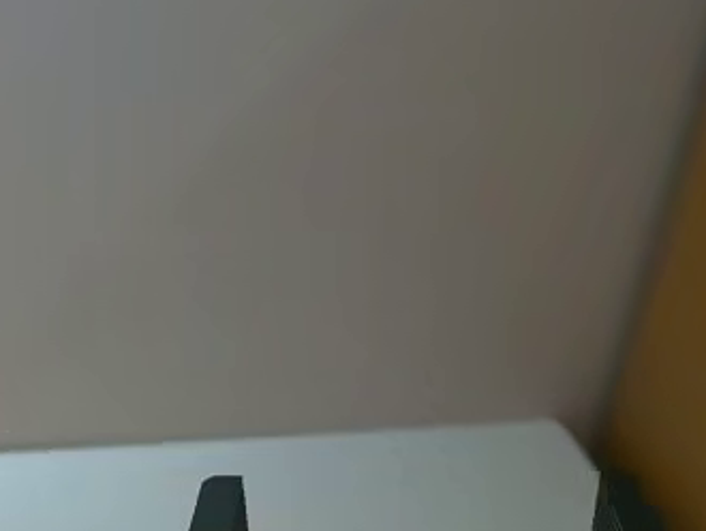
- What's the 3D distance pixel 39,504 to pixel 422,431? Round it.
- Approx. 10 inches.
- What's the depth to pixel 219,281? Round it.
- Approx. 19 inches.
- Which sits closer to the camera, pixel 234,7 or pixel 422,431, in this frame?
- Pixel 234,7.
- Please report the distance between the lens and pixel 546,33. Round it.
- Approx. 19 inches.
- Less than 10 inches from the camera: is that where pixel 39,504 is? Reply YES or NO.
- NO.
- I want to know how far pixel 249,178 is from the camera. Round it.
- Approx. 19 inches.
